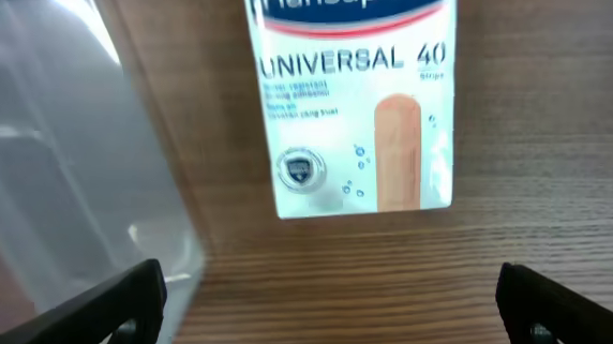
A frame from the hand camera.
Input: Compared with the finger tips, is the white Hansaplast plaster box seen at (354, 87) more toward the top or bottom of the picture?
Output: Top.
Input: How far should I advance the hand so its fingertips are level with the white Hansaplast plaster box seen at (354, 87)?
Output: 6.4 centimeters.
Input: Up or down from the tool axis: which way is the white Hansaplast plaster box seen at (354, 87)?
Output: Up.
